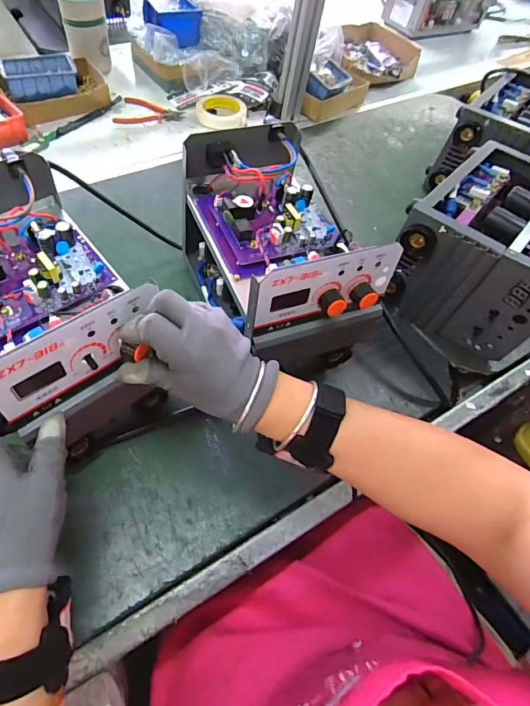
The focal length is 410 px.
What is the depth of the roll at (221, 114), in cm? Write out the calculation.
Edges: (195, 112), (247, 112)
Real size ≈ 10.9 cm
Size in pixels = 247 - 195 = 52 px
Depth = focal length × real size / size in pixels = 410 × 10.9 / 52 = 85.9 cm
